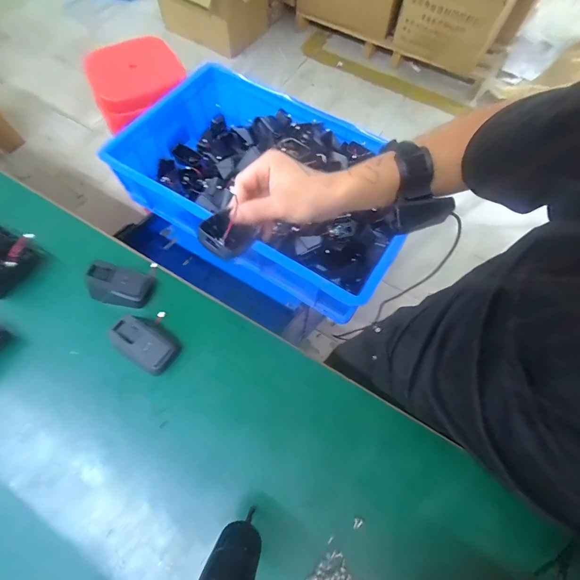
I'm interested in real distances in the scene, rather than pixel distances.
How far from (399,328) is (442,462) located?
16.2 cm

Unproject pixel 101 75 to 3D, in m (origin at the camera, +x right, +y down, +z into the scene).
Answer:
(-0.531, -0.602, 0.880)

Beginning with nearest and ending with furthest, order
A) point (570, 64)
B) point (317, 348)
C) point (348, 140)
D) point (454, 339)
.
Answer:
1. point (454, 339)
2. point (348, 140)
3. point (317, 348)
4. point (570, 64)

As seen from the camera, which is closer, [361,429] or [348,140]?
[361,429]

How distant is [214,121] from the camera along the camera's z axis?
818 mm

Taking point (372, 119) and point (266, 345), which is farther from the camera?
point (372, 119)

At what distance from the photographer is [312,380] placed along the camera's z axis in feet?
1.141

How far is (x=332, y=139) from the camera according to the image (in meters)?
0.674

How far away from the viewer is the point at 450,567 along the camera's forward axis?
26.9 centimetres

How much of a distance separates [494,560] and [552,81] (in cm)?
197.7

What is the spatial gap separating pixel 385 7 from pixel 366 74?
265 mm

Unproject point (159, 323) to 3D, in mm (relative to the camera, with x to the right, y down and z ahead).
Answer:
(-148, 38, 354)

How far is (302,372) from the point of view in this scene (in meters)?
0.351

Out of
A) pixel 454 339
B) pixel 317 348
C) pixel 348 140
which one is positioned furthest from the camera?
pixel 317 348

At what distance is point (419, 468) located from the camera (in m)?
0.307

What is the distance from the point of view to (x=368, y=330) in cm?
46.6

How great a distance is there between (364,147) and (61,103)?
163.4 centimetres

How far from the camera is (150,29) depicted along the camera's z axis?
5.566 feet

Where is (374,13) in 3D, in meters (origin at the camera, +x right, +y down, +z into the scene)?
(0.412, -1.345, 1.521)

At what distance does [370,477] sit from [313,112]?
727 mm

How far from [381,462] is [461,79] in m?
1.956

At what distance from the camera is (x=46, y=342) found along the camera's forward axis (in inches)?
13.77

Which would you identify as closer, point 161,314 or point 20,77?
point 161,314
